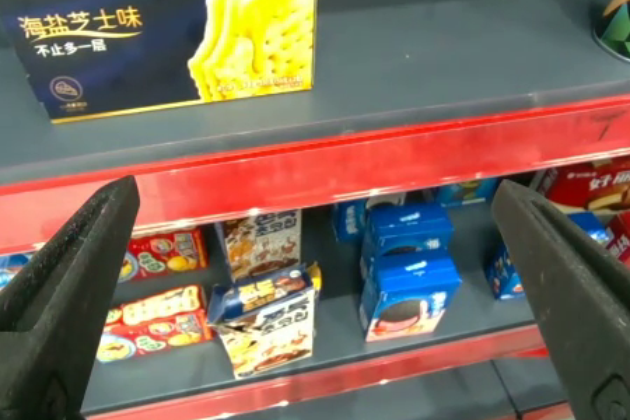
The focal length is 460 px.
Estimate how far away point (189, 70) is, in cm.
26.4
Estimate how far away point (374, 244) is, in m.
0.568
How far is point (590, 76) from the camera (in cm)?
29.4
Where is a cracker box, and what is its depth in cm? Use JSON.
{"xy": [142, 37], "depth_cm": 24.4}
